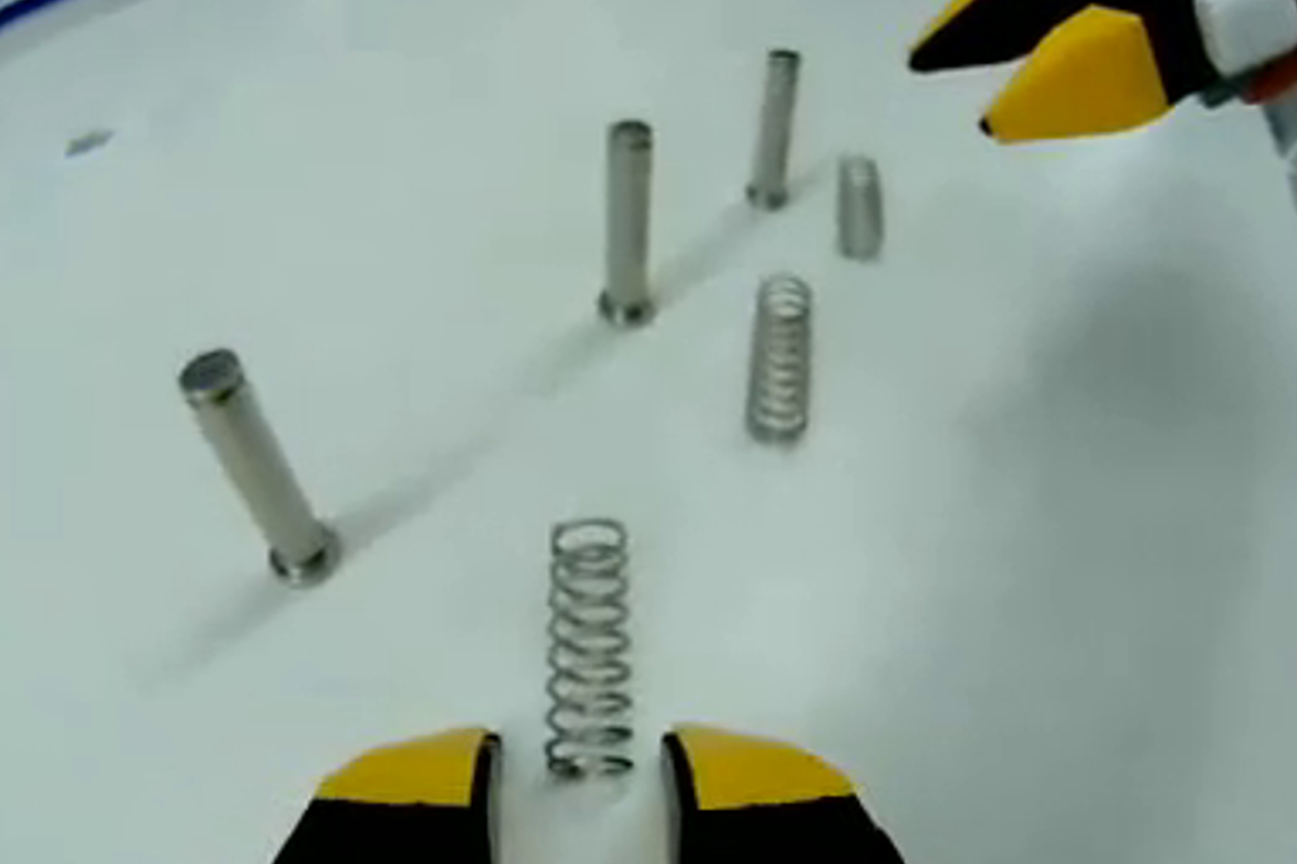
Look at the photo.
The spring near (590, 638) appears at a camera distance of 13.7 cm.
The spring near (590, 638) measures 1.7 cm across.
